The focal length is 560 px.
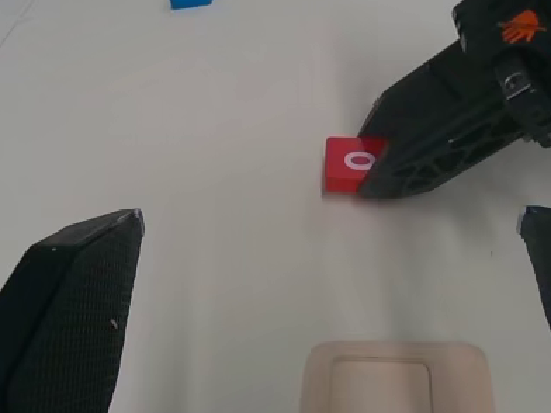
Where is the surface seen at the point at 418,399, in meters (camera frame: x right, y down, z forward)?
(0.047, 0.063, 0.183)

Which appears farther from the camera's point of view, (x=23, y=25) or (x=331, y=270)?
(x=23, y=25)

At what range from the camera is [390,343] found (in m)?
0.20

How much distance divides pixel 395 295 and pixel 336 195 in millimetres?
59

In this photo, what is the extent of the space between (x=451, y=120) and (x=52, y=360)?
170 millimetres

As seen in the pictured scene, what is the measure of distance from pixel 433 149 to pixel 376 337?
0.243 feet

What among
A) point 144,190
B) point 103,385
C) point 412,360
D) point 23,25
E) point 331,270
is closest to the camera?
point 103,385

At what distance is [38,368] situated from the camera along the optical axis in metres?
0.07

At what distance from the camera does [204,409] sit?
199 mm

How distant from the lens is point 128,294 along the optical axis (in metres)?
0.10

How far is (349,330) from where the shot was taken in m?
0.21

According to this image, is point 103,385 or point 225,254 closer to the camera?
point 103,385

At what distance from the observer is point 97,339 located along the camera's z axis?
0.08 m

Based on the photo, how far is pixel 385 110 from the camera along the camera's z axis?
0.809 feet

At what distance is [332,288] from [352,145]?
0.07 m

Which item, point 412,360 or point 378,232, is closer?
point 412,360

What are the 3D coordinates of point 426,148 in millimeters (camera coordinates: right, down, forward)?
(58, -23, 211)

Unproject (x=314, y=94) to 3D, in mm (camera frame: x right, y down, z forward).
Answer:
(22, -64, 311)

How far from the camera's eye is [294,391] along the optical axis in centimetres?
19.7

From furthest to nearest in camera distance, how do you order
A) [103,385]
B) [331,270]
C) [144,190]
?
1. [144,190]
2. [331,270]
3. [103,385]

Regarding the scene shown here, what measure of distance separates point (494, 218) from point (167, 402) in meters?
0.15

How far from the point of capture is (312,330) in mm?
212

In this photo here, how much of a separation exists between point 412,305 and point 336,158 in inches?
3.00
